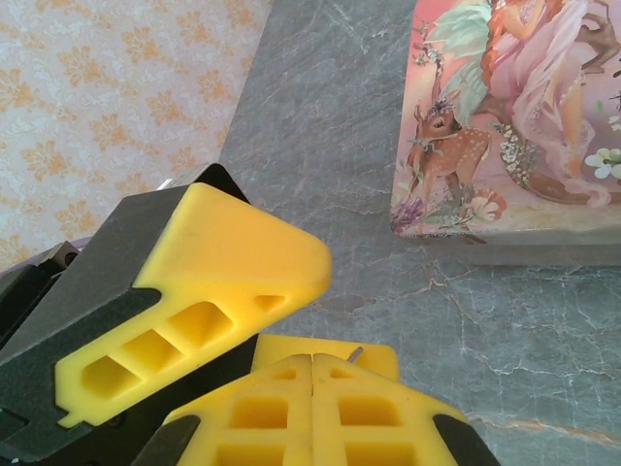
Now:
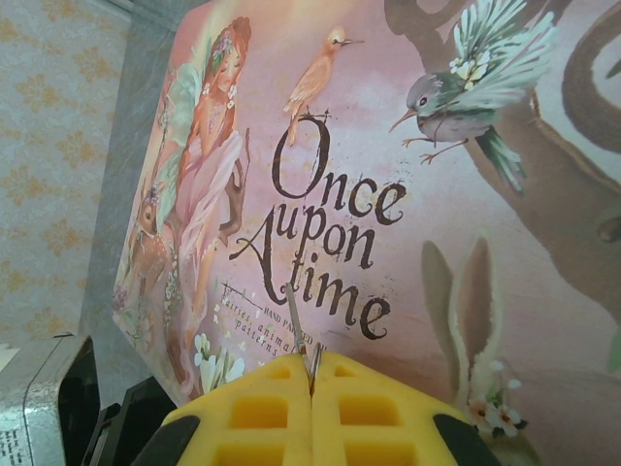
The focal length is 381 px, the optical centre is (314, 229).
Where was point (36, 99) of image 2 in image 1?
[190, 33]
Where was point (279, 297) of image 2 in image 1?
out of view
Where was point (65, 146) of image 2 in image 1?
[203, 80]
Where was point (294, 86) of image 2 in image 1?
out of view
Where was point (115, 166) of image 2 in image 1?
[253, 103]
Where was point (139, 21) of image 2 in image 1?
out of view
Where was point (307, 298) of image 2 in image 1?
out of view
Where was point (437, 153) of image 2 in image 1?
out of view
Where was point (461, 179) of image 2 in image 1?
out of view
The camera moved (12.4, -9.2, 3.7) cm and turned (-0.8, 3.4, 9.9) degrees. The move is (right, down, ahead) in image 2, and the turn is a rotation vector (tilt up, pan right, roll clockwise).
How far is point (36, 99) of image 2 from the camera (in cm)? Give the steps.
Same point in image 1: (190, 33)
Lens distortion: small
Corrected for the turn = (190, 33) rotated by (0.8, -3.4, -9.9) degrees = (130, 48)
Disparity in x = 130 - 36 = 94 px
Pixels from centre = 130 - 314 = -184 px
Depth = (focal length × move right - pixels from centre × move ahead) / disparity = (381 × 12.4 - (-184) × 3.7) / 94 = (4724.4 - (-680.8)) / 94 = 5405.2 / 94 = 57.5 cm
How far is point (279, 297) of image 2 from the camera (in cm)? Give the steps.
Same point in image 1: out of view, so can't triangulate
Depth by eye ≈ 11.5 cm
